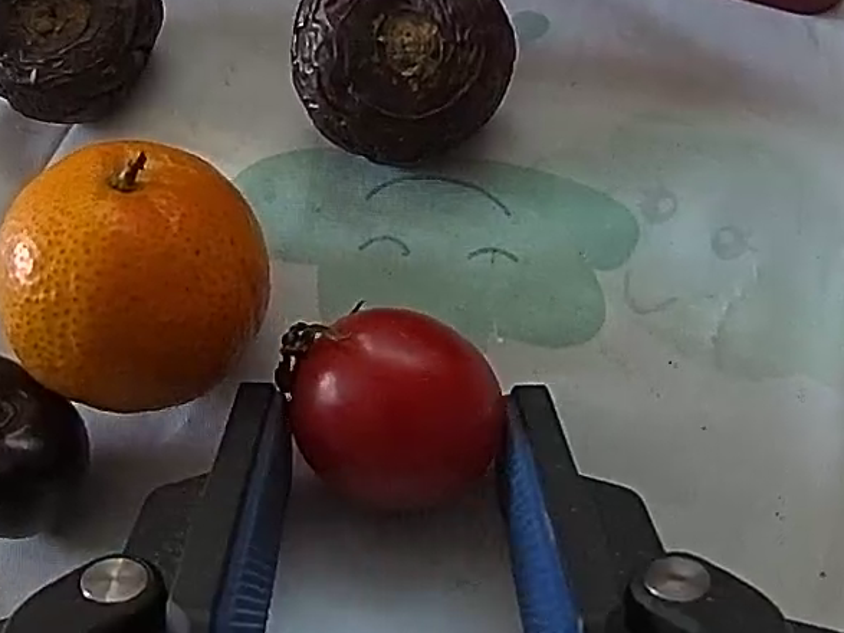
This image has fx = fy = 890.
In real life, the one that is shorter in length out of the dark cherry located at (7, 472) and the dark fruit located at (398, 38) is the dark cherry.
To place the dark fruit located at (398, 38) at the dark cherry, the robot would have to move it horizontally to the left in the image.
Relative to the red cherry tomato located at (398, 415), the dark cherry is on the left in the image.
Toward the dark fruit located at (398, 38), the dark cherry must move in the image in this vertical direction: up.
Vertical direction of the dark fruit located at (398, 38) from the red cherry tomato located at (398, 415) in the frame: up
